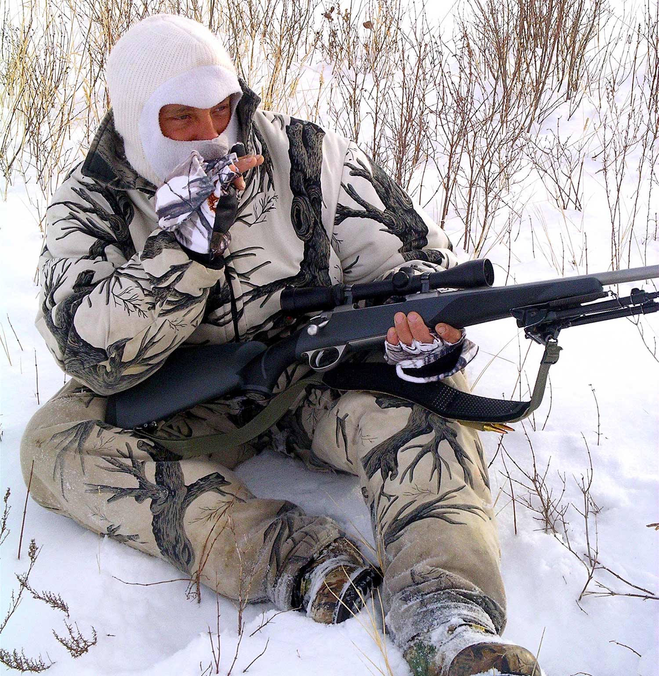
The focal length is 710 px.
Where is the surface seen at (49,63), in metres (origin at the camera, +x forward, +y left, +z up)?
(4.82, 1.91, 1.86)

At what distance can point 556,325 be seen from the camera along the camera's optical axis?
1.82 m

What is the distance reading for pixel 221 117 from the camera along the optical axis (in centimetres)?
220

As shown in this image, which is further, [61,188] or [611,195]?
[611,195]

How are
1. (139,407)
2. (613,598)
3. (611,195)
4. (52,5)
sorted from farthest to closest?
(52,5) > (611,195) > (139,407) > (613,598)

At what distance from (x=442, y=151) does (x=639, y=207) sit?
4.93ft

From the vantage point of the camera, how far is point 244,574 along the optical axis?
199cm

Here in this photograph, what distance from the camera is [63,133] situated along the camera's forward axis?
459cm

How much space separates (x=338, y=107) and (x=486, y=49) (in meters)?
1.17

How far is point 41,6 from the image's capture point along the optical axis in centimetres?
559

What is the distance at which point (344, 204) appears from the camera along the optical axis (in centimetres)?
249

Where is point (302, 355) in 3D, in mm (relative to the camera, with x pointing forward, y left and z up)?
(2230, 87, -55)

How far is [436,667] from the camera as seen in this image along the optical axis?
155 cm

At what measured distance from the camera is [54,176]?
4.65m

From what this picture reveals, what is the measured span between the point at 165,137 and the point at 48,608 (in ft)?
4.54

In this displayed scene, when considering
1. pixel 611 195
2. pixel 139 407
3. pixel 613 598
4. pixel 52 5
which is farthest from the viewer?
pixel 52 5

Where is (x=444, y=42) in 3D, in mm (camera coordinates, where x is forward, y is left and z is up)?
(5688, -924, 2377)

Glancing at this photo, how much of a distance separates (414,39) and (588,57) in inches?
52.8

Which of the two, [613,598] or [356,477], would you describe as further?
[356,477]

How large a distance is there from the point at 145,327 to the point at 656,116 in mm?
3806

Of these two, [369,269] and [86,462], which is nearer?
[86,462]

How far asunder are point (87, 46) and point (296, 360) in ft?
11.8

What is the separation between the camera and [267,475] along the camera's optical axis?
101 inches
